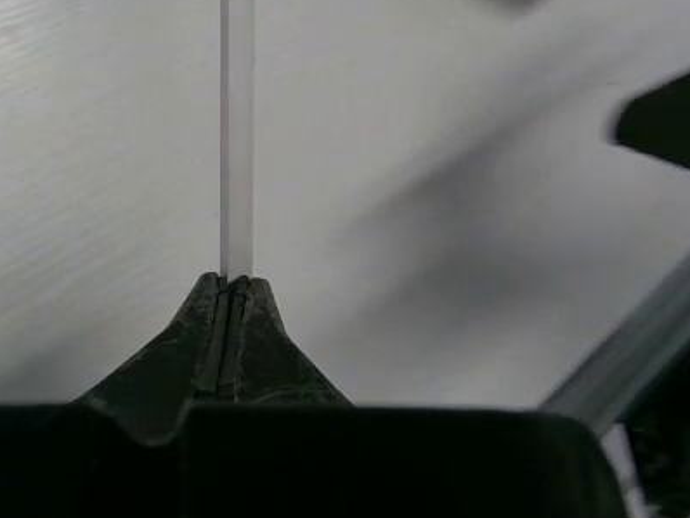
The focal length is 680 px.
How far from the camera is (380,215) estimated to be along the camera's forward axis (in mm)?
336

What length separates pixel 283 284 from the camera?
0.304 meters

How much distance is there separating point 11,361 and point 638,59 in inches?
16.54

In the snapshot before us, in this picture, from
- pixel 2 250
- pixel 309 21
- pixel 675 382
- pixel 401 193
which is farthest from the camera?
pixel 675 382

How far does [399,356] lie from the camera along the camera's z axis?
0.350 metres

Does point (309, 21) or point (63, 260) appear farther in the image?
point (309, 21)

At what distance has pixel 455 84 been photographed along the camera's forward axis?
360 mm

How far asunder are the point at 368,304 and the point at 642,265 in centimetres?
23.4

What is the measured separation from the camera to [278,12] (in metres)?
0.292

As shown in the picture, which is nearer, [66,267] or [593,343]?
[66,267]

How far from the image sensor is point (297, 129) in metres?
0.302

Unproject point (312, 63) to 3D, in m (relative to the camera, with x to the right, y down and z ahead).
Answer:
(-0.015, -0.089, 0.305)

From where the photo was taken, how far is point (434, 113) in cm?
35.2

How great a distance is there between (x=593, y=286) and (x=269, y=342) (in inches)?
15.00

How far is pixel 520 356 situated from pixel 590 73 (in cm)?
17.8

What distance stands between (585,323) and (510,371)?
2.83 inches

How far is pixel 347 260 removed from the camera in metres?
0.325

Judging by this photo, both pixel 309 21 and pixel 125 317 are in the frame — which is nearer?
pixel 125 317

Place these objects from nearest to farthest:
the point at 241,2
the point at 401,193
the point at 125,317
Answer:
the point at 125,317, the point at 241,2, the point at 401,193

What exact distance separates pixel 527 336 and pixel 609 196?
112 millimetres

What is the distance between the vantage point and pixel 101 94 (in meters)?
0.247

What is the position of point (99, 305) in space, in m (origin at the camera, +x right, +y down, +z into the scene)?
(-0.094, 0.018, 0.253)

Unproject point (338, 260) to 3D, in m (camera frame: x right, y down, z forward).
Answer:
(-0.004, 0.001, 0.322)
